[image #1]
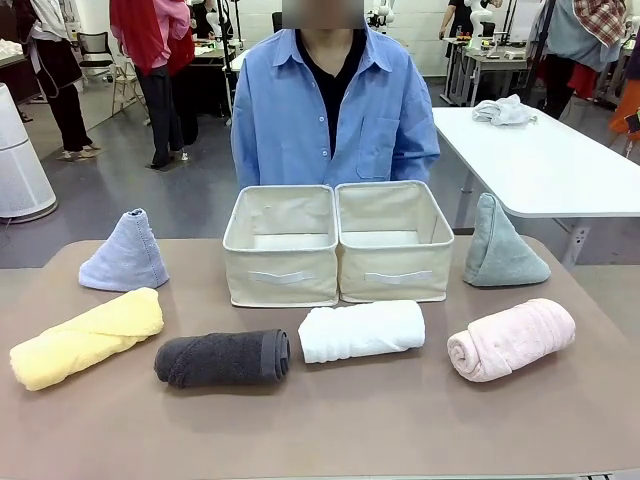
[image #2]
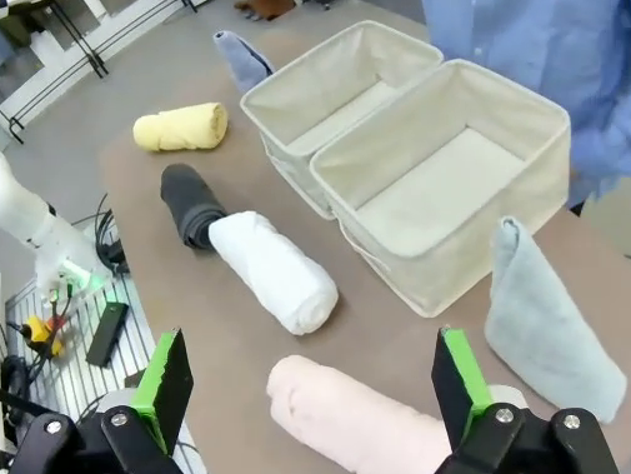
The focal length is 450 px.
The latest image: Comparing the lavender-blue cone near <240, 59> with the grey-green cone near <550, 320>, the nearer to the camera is the grey-green cone.
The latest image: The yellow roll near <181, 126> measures 3.4 inches across.
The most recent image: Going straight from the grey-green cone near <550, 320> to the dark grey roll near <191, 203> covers 21.6 inches.
